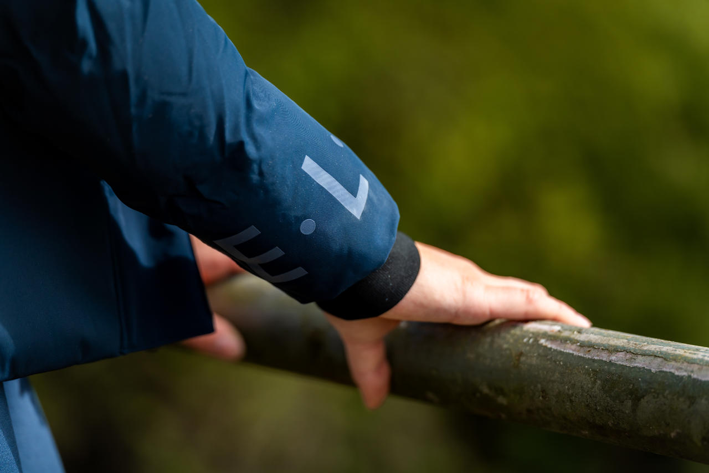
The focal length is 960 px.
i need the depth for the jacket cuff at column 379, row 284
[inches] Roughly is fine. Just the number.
28
